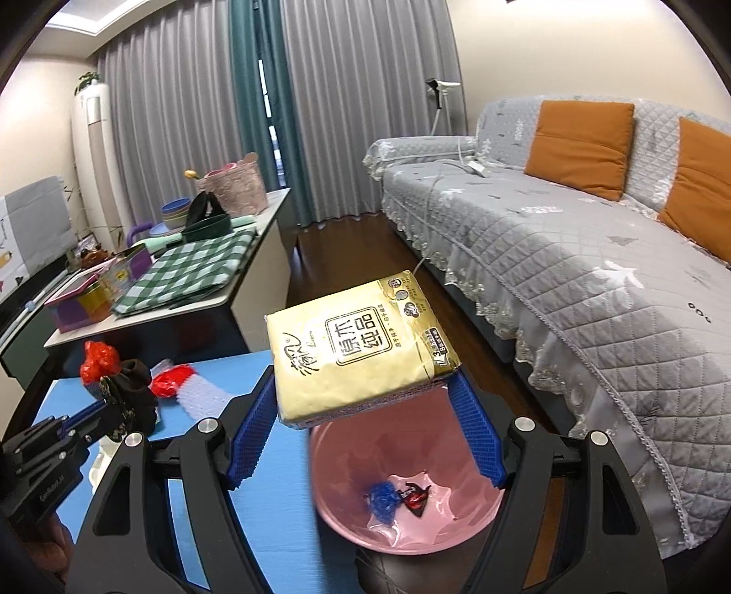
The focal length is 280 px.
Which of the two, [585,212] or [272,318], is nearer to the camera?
[272,318]

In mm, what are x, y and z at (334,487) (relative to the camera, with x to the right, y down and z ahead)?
(-42, 253, 316)

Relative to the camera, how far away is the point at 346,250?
5.166ft

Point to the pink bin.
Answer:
(347, 517)

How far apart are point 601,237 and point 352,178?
1927mm

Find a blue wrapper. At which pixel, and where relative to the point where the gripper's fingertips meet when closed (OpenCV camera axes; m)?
(383,501), offset (0.032, 0.333, 0.291)

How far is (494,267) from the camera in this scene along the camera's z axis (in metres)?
0.588

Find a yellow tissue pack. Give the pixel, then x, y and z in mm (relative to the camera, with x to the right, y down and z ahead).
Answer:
[361, 347], at (-1, 19, 108)

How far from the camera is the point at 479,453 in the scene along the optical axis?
75 millimetres

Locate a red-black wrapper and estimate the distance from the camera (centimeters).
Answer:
(416,496), 43.0 centimeters

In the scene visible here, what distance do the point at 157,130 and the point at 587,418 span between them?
2.788 metres

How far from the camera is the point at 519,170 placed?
3.681 feet

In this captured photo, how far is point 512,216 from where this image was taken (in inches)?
20.24

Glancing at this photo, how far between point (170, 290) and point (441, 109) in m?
2.099

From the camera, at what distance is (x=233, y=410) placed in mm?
82

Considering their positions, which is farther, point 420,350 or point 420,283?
point 420,283

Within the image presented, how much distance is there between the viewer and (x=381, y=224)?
191.5cm

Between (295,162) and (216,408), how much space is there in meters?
1.979

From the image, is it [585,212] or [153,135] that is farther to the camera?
[153,135]

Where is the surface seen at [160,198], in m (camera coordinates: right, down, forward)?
(-1.693, -0.844, 1.754)

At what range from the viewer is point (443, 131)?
1815mm
